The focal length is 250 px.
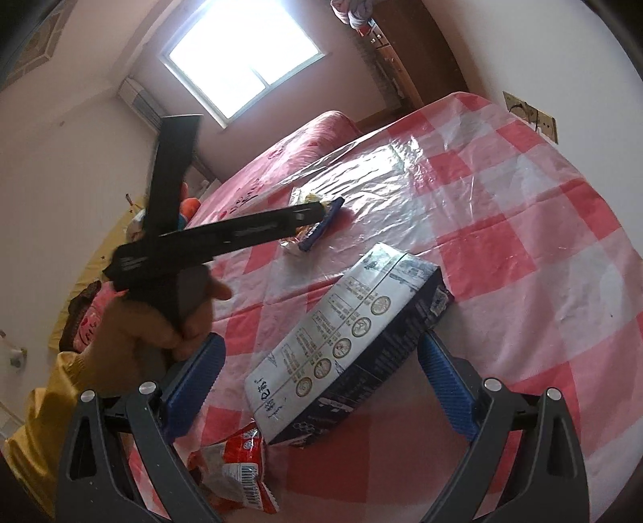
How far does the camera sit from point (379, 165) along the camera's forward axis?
0.894 ft

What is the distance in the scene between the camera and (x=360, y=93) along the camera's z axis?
1.976 m

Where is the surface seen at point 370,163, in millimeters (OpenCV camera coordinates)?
(59, -128, 287)

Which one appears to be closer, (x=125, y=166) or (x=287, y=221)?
(x=287, y=221)

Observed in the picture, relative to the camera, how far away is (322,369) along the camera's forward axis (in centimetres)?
11.7

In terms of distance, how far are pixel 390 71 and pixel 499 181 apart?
2147mm

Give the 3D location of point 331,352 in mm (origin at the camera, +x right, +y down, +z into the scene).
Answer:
(4, 43, 121)

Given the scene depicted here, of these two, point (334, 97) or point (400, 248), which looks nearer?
point (400, 248)

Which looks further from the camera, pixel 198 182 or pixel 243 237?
pixel 198 182

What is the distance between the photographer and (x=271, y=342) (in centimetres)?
20.4

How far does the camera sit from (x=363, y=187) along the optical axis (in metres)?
0.265

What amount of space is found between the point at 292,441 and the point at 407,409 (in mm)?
65

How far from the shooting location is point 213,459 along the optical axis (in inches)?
5.05

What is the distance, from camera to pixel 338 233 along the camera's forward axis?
240 millimetres

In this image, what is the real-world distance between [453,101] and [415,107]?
1628mm

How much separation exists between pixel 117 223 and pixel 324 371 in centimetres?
271.6

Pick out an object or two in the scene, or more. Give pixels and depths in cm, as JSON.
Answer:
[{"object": "blue-and-white printed carton", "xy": [345, 349], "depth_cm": 11.6}, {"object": "red crumpled wrapper", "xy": [236, 462], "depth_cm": 11.5}]

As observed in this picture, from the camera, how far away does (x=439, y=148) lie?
22.4 centimetres
